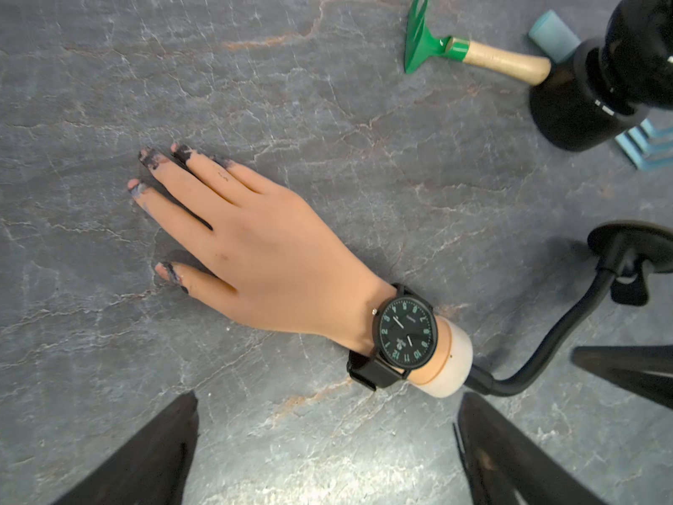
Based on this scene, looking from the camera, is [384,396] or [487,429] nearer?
[487,429]

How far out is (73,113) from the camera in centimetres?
18.6

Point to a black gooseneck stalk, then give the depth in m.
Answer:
[561, 333], 0.230 m

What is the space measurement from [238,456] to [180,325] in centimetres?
8.7

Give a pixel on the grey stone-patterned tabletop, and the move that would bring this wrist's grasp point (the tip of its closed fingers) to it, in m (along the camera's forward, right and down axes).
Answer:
[45, 306], offset (0.068, -0.173, -0.018)

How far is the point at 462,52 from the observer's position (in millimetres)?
279

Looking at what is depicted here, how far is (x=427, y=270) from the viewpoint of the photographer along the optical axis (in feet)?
0.794

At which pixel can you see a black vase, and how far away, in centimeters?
(614, 87), 25.8 centimeters

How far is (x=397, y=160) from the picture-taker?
0.831ft

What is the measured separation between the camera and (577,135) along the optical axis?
293 mm

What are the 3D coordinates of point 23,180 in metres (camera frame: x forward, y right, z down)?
(0.171, -0.202, -0.044)

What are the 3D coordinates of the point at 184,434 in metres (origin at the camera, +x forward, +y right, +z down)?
(0.085, -0.047, 0.052)

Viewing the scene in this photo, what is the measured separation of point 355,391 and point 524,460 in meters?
0.150

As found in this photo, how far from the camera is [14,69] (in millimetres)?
180

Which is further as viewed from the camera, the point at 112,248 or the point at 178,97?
the point at 178,97

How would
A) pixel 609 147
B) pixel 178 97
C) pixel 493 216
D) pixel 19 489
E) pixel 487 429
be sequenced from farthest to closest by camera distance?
pixel 609 147 > pixel 493 216 > pixel 178 97 > pixel 19 489 > pixel 487 429

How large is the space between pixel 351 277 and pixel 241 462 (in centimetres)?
13.2

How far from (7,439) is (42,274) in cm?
8.7

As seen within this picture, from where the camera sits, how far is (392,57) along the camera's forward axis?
0.895 feet

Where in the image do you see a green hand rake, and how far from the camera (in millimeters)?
(438,47), 282 millimeters

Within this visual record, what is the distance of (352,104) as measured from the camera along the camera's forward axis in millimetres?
251
